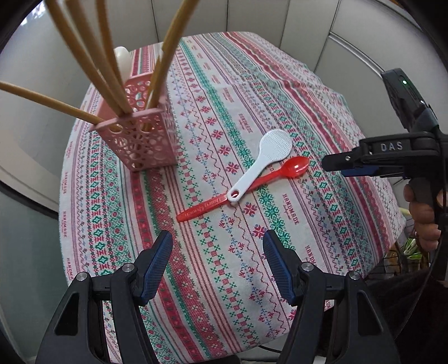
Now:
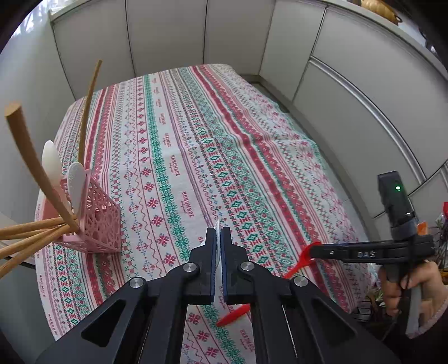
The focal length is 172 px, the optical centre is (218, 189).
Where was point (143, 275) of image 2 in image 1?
[204, 185]
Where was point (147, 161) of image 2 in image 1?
[201, 91]
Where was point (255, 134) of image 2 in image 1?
[293, 81]
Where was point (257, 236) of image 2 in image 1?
[309, 153]
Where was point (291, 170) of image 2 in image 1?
[327, 111]
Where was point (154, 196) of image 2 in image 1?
[211, 116]
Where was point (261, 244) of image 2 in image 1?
[314, 161]
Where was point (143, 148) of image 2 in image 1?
[193, 84]
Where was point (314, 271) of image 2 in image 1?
[359, 194]
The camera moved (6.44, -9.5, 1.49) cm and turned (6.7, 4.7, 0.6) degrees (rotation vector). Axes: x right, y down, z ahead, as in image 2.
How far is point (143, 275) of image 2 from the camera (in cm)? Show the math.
Match in image 1: (204, 185)
Lens distortion: too large to triangulate
Estimated depth ≈ 19.2 cm
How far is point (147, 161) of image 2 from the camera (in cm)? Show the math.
Match in image 1: (201, 91)
Lens distortion: too large to triangulate
Estimated depth ≈ 27.4 cm
